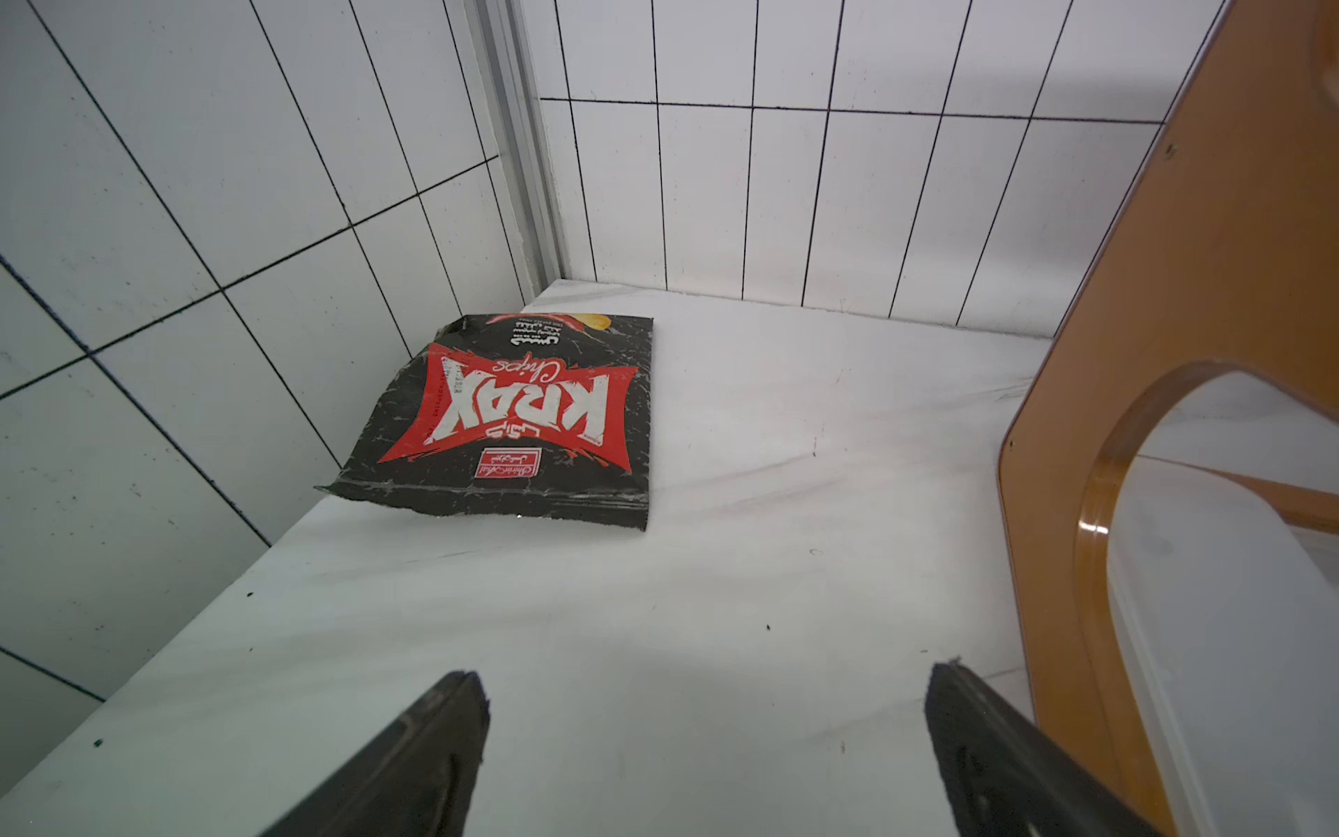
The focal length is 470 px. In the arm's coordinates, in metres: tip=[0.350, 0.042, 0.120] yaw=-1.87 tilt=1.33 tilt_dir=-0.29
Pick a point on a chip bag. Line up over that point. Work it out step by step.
Chip bag: pixel (508, 427)
Spot straight below the gripper: (703, 823)
Gap right in the image: about -0.116 m
Gap up in the image: about 0.179 m
Image right, in the arm's axes = (cos(yaw), sin(yaw)) = (cos(-1.87), sin(-1.87)) = (-0.295, -0.956)
Image up, in the arm's axes = (-sin(yaw), cos(yaw)) = (0.956, -0.295)
Move = gap right * image right + gap up * image up = -0.116 * (-0.295, -0.956) + 0.179 * (0.956, -0.295) = (0.205, 0.058) m
Target = tip + move = (0.350, 0.042) + (0.205, 0.058) = (0.555, 0.100) m
Distance to move = sqrt(0.205^2 + 0.058^2) = 0.213 m
Lined up before moving (within 0.02 m)? 0.213 >= 0.02, so no
